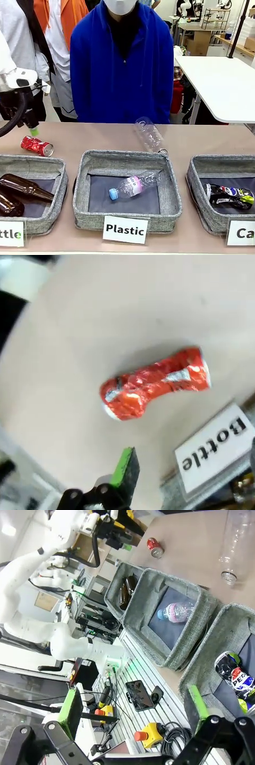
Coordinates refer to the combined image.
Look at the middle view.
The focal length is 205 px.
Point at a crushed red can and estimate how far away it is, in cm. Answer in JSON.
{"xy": [156, 382], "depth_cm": 22.0}
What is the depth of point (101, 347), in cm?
25.6
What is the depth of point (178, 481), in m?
0.260
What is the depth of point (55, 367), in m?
0.269
